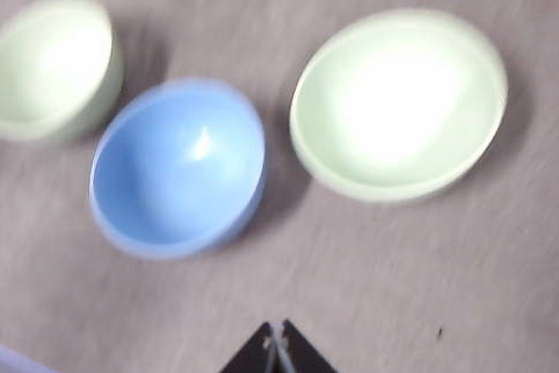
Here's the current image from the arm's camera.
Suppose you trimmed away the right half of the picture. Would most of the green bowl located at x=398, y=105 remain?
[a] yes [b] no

b

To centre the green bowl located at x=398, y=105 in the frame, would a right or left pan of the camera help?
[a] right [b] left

a

